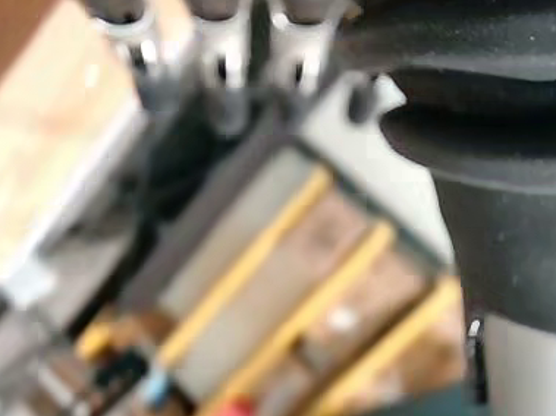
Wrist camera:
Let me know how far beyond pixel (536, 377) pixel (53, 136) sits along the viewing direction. 13.4 in
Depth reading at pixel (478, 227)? 2.6 in
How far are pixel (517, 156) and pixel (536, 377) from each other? 1.5 in
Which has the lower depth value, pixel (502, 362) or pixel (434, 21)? pixel (434, 21)
